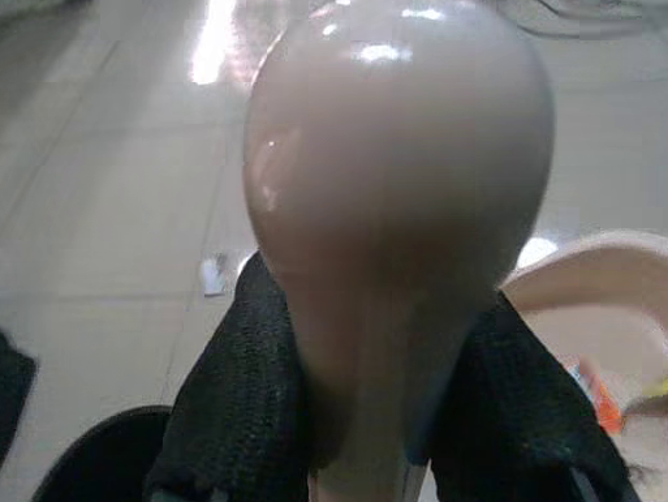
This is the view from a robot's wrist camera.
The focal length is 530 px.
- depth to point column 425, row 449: 8 centimetres
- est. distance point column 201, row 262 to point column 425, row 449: 97 centimetres
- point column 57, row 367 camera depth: 92 centimetres
